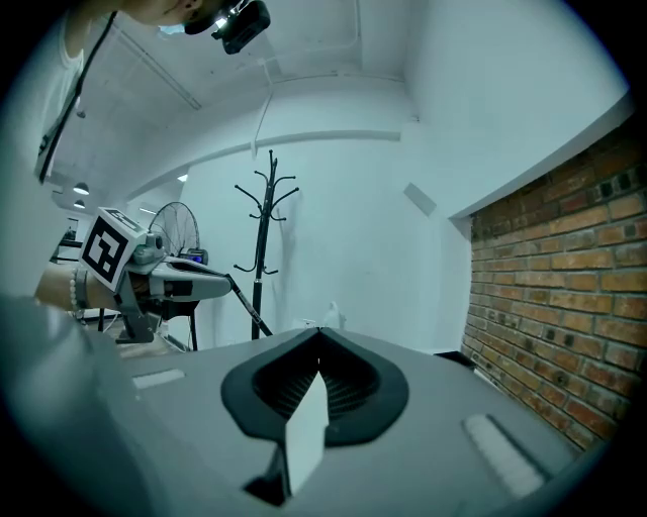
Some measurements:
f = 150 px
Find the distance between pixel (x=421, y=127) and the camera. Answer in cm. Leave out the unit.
77.8
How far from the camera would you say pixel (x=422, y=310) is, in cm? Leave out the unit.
79.9
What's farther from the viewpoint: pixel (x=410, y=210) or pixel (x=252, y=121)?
pixel (x=252, y=121)
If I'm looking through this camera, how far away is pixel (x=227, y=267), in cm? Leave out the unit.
108.3
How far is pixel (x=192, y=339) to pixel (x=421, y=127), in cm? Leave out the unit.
225.9
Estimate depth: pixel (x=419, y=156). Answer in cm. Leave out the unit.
76.8
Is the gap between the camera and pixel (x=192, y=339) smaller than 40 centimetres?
No
